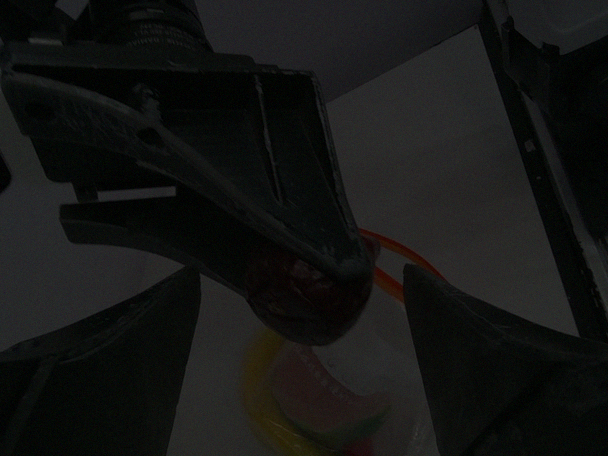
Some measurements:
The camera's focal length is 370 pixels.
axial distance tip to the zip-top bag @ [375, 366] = 0.009 metres
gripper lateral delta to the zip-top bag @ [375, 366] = 0.050 metres to the right
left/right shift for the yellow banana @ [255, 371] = 0.051 metres to the left
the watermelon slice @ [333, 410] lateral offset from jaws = 0.026 metres to the right
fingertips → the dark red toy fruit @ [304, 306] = 0.025 metres
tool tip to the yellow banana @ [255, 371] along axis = 0.050 metres
